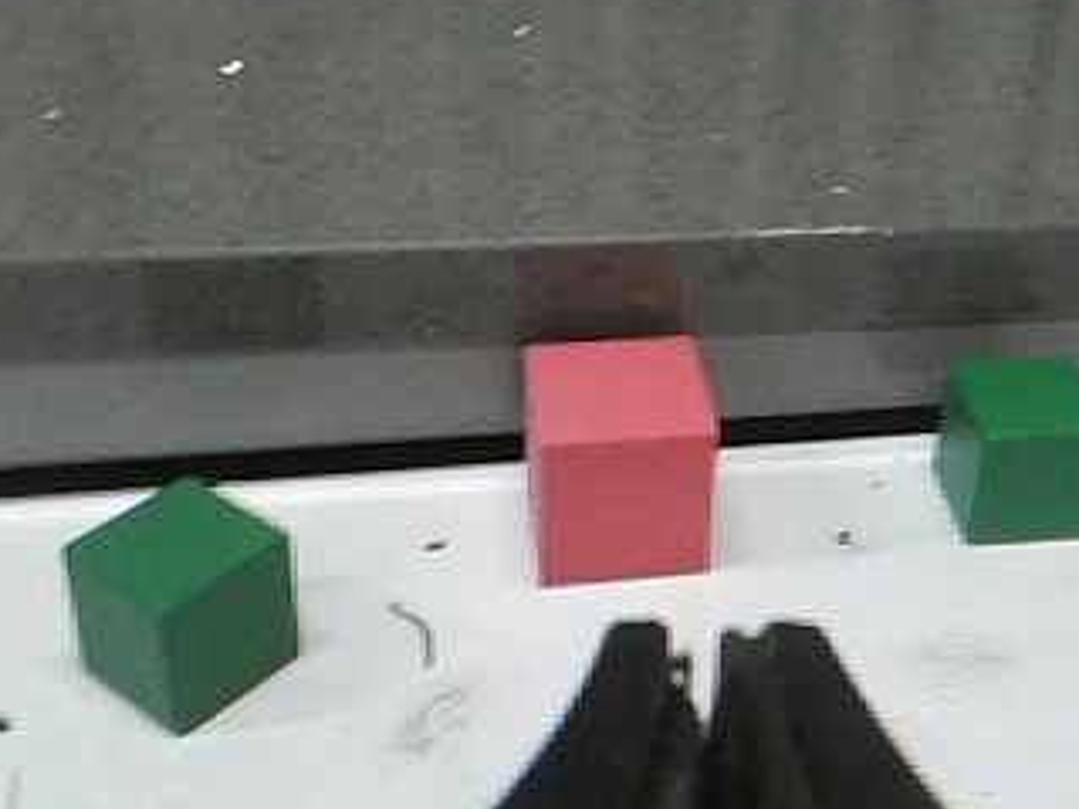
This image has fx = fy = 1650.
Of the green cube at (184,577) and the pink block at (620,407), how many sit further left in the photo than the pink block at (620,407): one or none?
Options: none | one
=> one
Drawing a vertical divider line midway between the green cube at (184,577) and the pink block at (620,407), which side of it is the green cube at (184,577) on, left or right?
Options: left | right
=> left
